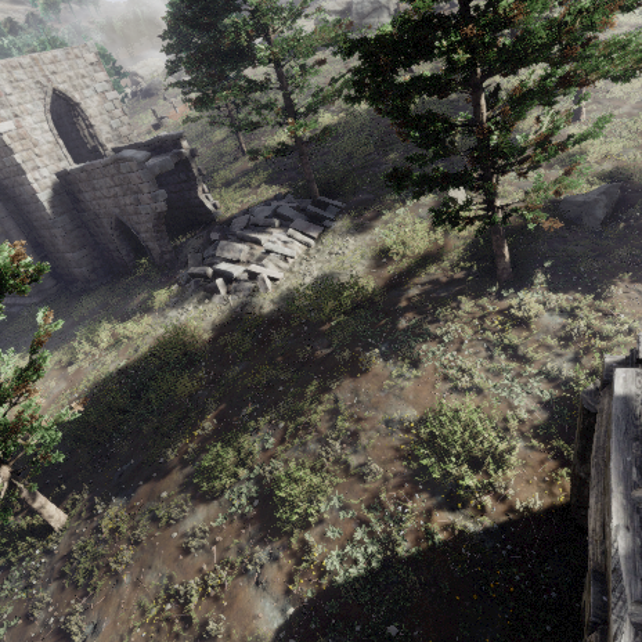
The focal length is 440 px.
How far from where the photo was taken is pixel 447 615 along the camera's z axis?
665 centimetres

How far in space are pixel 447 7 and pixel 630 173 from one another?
40.1m

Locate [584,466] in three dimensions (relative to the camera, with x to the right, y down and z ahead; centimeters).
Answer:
(343, 187, 603)

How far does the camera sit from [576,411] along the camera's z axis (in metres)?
8.25

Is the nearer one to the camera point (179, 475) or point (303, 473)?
point (303, 473)

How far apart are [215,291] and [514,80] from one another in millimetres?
18676

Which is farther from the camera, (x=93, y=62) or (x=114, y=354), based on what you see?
(x=93, y=62)

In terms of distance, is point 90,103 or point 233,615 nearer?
point 233,615

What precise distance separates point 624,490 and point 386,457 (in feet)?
16.9

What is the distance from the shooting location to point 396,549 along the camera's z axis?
732 cm

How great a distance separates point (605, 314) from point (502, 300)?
2059 millimetres

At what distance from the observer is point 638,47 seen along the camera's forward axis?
6776 mm

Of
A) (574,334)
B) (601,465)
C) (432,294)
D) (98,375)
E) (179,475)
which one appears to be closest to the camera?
(601,465)

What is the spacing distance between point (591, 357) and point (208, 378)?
30.0ft

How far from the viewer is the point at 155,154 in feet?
64.2

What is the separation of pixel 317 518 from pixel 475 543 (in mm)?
2669

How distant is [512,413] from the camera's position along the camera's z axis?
8.56 m

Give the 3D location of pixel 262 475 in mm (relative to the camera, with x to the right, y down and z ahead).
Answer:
(-1216, 3121, 9341)

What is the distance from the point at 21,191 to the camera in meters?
18.7

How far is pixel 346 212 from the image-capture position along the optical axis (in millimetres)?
16532

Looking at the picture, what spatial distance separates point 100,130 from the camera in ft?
66.2

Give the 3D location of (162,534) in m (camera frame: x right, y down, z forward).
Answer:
(-3.20, 4.27, 9.24)

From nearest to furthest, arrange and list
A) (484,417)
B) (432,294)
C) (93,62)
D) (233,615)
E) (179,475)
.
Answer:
(233,615)
(484,417)
(179,475)
(432,294)
(93,62)
